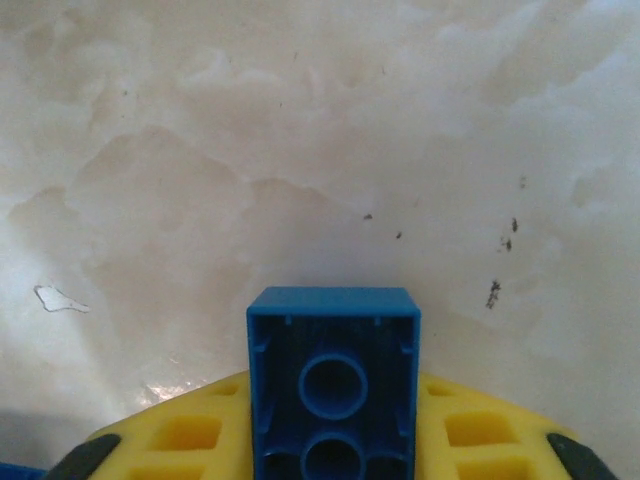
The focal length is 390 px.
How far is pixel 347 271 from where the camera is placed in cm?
9.4

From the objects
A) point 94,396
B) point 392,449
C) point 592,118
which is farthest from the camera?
point 94,396

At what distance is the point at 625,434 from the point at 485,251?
0.172ft

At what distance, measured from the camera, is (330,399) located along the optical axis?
73 mm

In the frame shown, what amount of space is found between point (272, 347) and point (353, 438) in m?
0.022

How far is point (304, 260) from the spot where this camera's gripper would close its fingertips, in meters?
0.032

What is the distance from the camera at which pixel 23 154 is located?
10.3 cm

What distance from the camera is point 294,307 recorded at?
0.071m

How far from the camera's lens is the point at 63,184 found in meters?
0.103

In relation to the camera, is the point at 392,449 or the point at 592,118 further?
the point at 592,118

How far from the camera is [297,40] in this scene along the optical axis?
0.089 metres

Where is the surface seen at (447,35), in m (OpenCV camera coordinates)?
(0.028, -0.045, 0.084)

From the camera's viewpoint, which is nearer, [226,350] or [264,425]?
[264,425]

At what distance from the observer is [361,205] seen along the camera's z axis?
92mm

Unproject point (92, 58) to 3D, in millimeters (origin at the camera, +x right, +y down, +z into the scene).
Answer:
(-57, -46, 97)

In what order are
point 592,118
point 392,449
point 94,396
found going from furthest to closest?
1. point 94,396
2. point 592,118
3. point 392,449

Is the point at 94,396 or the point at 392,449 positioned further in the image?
the point at 94,396

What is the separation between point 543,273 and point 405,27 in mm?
62

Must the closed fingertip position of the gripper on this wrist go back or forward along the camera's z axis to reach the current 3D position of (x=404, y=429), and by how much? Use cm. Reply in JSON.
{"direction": "back", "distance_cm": 2.3}

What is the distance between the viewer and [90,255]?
104 millimetres

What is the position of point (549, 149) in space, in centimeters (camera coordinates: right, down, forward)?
(4.9, -2.0, 8.4)

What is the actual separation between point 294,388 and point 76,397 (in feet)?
0.239

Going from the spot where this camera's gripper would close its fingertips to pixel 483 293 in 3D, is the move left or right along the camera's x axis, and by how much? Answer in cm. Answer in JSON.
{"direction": "right", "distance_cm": 3.7}

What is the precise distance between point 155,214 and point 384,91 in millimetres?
63

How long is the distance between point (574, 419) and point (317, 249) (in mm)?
71

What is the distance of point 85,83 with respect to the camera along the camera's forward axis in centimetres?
9.8

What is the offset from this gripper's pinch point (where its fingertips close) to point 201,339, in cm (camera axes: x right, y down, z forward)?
(-3.1, -1.1, 0.8)
